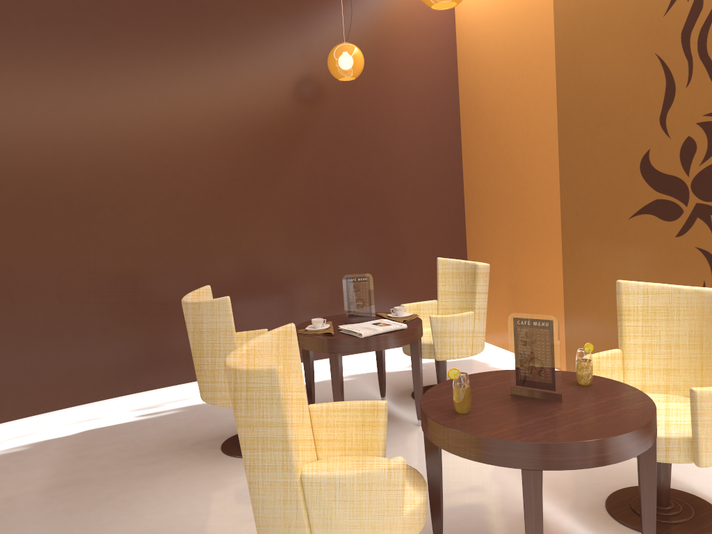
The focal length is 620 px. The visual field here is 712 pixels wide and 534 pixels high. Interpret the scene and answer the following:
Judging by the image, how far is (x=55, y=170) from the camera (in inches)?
180

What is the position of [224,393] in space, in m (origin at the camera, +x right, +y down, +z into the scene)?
(-0.77, 0.74, 3.62)

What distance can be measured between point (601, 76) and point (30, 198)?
4073mm

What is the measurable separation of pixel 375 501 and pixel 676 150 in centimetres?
278

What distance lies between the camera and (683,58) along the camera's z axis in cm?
342

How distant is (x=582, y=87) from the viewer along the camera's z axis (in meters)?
4.24

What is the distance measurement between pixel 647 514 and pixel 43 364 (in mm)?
4102

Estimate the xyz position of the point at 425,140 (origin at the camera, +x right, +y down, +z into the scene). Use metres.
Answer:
(0.66, -1.20, 5.85)

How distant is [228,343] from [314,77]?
9.45 ft

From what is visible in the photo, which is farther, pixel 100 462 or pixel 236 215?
pixel 236 215

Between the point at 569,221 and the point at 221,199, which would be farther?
the point at 221,199

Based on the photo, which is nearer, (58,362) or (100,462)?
(100,462)

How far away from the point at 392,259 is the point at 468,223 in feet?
2.76

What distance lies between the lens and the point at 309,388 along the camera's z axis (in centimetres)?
438

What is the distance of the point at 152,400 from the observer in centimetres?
509

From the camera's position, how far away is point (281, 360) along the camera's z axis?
2.45 metres

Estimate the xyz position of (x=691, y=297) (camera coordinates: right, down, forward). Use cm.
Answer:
(159, 15, 293)

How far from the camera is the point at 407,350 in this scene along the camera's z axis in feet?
15.0

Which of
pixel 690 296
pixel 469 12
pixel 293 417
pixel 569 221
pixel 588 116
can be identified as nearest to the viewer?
pixel 293 417

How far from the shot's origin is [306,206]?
18.1ft

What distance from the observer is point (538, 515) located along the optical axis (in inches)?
79.4

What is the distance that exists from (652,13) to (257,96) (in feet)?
10.1

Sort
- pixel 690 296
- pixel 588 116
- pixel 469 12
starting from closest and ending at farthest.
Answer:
pixel 690 296 → pixel 588 116 → pixel 469 12
